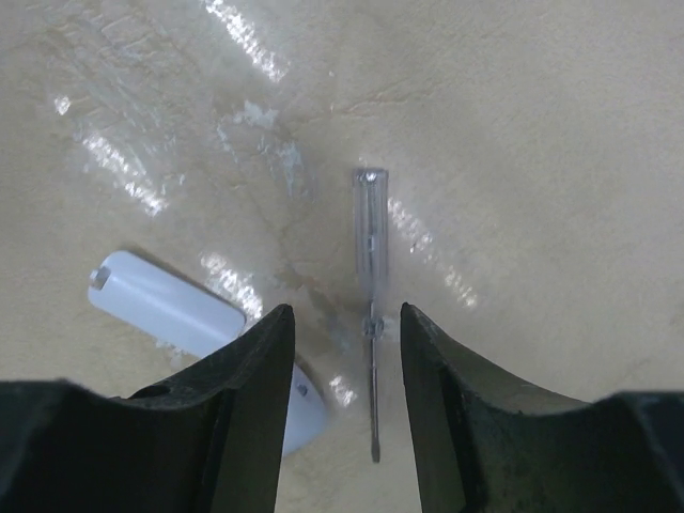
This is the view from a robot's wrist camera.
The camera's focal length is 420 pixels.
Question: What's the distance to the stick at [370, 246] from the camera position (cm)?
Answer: 17.7cm

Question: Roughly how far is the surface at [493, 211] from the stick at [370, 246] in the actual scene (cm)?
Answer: 5.4cm

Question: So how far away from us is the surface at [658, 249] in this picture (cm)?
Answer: 18.6cm

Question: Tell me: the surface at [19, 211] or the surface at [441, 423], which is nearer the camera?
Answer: the surface at [441, 423]

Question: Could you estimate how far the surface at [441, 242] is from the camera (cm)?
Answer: 17.9cm

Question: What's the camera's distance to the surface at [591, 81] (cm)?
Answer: 16.9cm

